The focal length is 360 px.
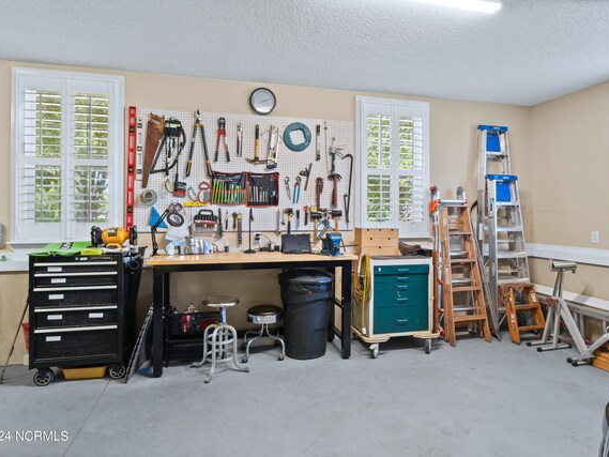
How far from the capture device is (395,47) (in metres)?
3.08

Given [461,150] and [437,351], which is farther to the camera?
[461,150]

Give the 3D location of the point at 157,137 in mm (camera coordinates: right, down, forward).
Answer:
(-1469, -914, 3700)

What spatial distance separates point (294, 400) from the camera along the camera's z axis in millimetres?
2661

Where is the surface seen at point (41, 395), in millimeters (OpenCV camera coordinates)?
(-1980, 1258, 2801)

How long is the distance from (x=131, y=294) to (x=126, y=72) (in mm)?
2187

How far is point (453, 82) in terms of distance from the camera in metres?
3.89

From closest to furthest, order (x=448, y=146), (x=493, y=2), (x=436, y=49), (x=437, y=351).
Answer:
(x=493, y=2) → (x=436, y=49) → (x=437, y=351) → (x=448, y=146)

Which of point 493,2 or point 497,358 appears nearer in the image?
point 493,2

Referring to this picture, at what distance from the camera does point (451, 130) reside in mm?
4453

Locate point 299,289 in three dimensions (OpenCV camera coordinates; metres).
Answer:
(-0.05, 0.56, 3.35)

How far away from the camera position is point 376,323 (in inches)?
140

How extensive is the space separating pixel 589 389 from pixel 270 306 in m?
2.75

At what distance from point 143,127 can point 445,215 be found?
10.8ft

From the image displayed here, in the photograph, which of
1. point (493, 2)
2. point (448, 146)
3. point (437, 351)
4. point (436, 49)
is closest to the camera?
point (493, 2)

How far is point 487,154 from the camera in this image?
14.7 feet

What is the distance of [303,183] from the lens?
4037 millimetres

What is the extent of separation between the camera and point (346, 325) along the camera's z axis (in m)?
3.44

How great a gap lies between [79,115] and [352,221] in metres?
2.95

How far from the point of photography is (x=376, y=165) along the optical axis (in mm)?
4220

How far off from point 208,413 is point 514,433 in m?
1.97

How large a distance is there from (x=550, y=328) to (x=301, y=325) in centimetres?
278

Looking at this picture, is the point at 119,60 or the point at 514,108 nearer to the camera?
the point at 119,60
